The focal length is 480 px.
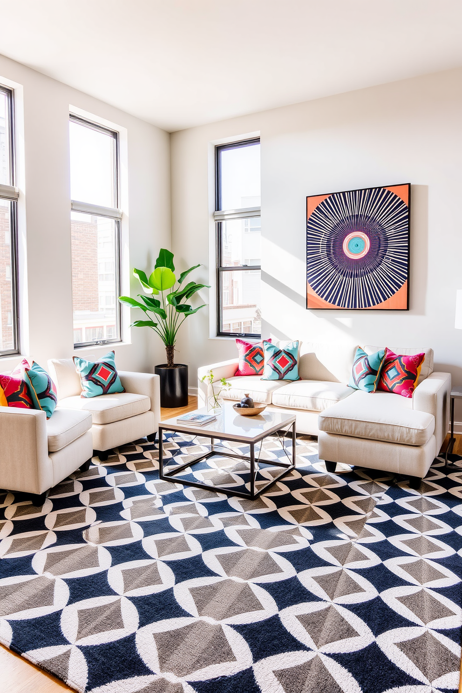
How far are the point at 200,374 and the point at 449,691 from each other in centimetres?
332

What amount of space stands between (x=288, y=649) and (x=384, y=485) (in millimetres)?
1707

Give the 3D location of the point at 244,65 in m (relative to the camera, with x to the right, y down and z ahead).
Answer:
(0.12, -2.41, 4.15)

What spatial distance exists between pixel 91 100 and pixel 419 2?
10.2ft

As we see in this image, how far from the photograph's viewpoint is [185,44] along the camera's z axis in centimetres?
379

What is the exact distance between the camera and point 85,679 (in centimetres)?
157

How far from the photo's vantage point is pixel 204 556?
2.31 m

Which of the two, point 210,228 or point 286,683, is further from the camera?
point 210,228

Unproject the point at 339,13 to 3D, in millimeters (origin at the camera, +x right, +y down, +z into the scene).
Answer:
(751, -2307, 3355)

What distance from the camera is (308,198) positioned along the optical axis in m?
4.92

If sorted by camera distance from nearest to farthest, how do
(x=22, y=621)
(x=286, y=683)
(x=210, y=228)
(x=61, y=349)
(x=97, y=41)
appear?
(x=286, y=683) → (x=22, y=621) → (x=97, y=41) → (x=61, y=349) → (x=210, y=228)

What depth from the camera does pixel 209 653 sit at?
1.68 m

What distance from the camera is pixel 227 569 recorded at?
221cm

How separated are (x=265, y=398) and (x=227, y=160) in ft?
10.0

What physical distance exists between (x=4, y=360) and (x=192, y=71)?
297 centimetres

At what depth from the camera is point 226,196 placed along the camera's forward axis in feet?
18.8

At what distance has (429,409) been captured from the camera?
3312 millimetres

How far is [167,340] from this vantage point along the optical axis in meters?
5.50

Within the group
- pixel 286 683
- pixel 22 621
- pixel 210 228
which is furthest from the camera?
pixel 210 228

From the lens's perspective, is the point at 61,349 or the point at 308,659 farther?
the point at 61,349

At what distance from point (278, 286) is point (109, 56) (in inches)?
103

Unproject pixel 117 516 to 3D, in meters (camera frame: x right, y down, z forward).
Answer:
(-0.64, 0.96, 2.74)

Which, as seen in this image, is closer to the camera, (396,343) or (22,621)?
(22,621)
